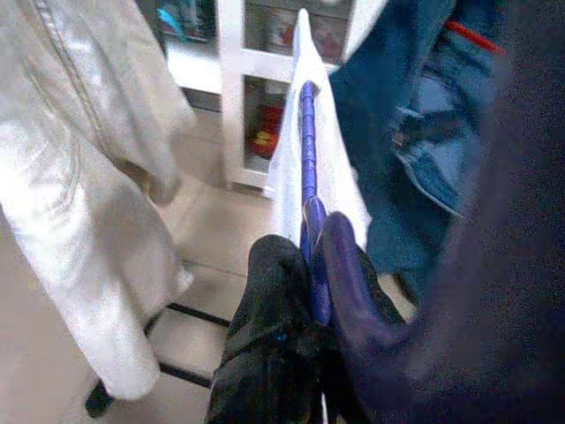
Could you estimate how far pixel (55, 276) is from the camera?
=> 316 mm
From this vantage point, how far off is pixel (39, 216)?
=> 294 mm
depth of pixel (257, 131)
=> 1110 mm
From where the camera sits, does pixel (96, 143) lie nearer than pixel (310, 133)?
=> no
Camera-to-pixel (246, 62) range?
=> 848 mm
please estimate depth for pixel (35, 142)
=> 283 mm
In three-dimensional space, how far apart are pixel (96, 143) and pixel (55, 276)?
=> 138 mm
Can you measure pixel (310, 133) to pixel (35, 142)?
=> 254 mm
